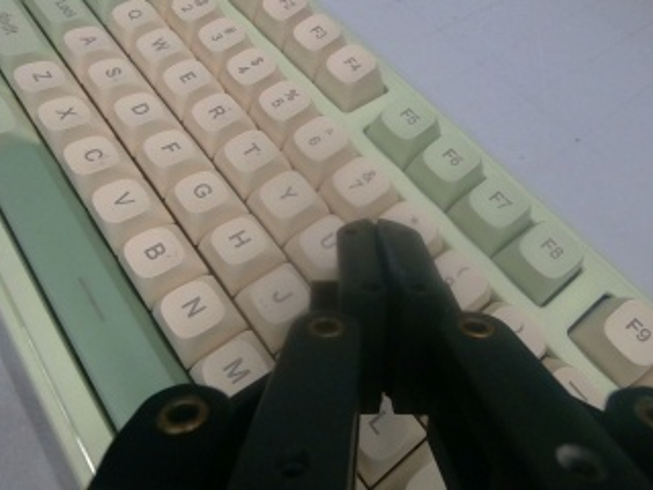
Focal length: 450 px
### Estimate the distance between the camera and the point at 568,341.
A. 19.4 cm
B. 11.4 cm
B

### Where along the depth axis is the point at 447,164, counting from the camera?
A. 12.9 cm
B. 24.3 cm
A

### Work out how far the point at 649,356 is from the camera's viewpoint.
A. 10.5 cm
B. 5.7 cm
A

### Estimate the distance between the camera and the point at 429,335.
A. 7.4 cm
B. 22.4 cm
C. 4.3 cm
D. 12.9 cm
A

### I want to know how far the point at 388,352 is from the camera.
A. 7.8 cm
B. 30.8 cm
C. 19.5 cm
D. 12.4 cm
A

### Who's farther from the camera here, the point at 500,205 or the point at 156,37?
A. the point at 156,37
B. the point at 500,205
A

